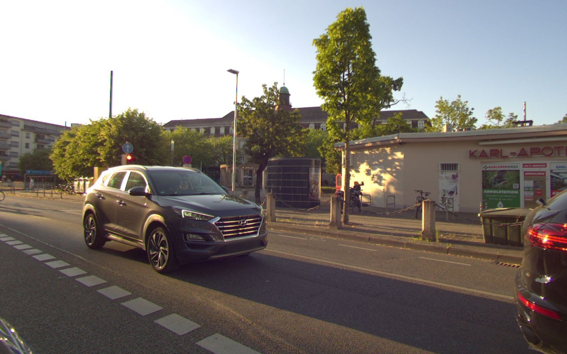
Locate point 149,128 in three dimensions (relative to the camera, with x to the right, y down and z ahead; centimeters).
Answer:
(-1175, -419, 2978)

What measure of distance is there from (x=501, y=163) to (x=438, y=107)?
1857 centimetres

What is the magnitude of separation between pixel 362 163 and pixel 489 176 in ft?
22.5

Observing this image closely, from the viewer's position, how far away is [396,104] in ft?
85.0

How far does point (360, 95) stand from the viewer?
1128cm

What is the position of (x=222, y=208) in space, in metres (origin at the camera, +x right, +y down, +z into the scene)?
(-0.92, 0.47, 5.16)

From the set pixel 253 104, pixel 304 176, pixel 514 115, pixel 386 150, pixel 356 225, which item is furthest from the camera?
pixel 514 115

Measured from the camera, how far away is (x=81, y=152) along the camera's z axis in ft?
103

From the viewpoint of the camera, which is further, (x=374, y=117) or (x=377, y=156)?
(x=377, y=156)

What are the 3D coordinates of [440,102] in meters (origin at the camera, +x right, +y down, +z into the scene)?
(14.91, -6.93, 32.32)

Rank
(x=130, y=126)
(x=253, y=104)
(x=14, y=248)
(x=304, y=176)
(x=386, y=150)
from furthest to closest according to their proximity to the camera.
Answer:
1. (x=130, y=126)
2. (x=253, y=104)
3. (x=386, y=150)
4. (x=304, y=176)
5. (x=14, y=248)

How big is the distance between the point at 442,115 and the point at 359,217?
77.5 ft

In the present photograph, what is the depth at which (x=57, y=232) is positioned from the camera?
8.90 meters

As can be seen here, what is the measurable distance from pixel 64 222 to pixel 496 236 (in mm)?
12595

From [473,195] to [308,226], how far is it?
10.2 m

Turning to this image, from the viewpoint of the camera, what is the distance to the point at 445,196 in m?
17.6

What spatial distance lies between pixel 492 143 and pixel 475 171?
4.88 feet

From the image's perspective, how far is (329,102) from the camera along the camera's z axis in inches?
437

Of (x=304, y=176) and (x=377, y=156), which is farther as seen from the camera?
(x=377, y=156)

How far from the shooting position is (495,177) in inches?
653

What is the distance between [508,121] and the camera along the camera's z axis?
123 ft

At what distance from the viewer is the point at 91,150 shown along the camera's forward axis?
31.4 metres
